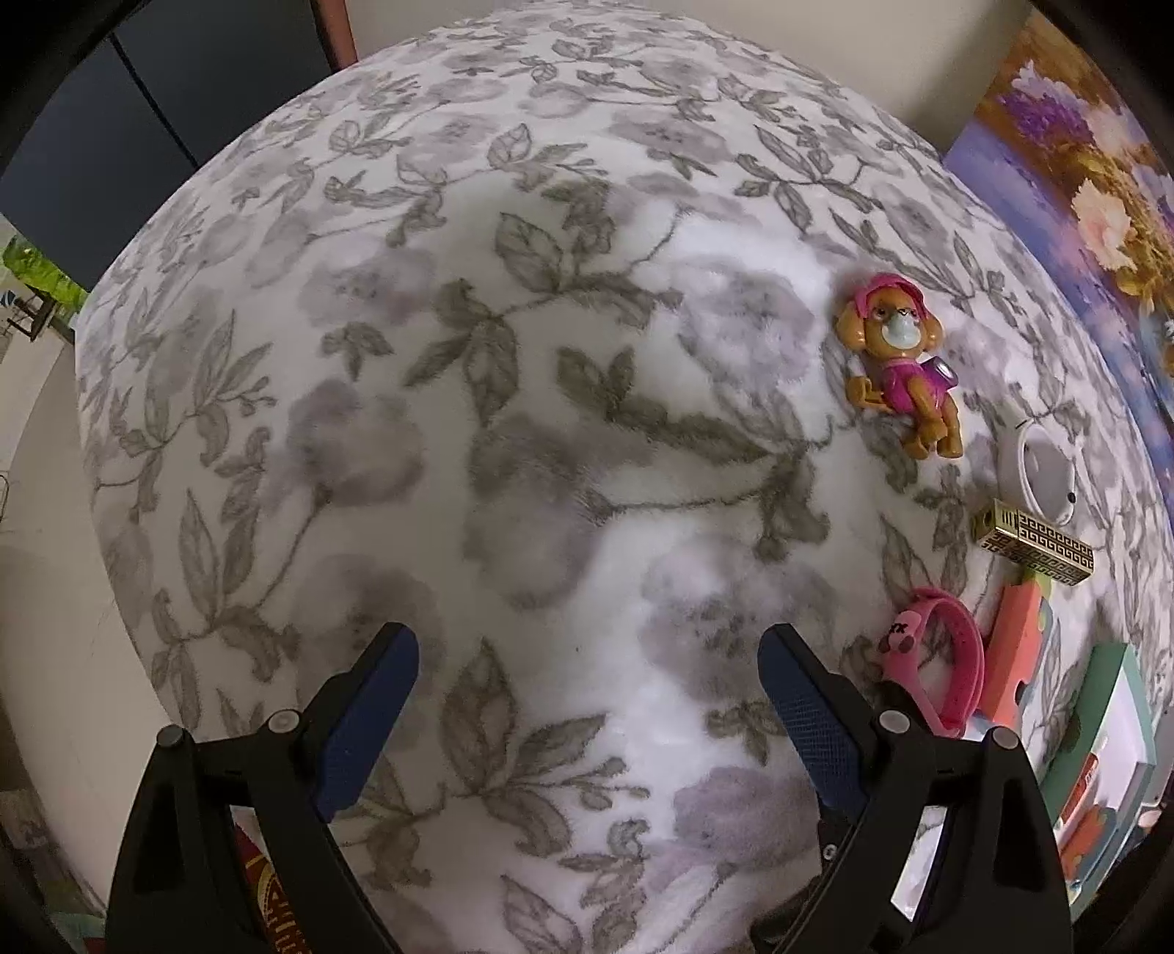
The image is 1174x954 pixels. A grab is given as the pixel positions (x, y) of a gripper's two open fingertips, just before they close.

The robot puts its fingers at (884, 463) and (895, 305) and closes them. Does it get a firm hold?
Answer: Yes

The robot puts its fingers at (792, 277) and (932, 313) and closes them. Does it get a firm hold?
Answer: No

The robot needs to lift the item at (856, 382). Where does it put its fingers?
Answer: [[828, 346], [960, 410]]

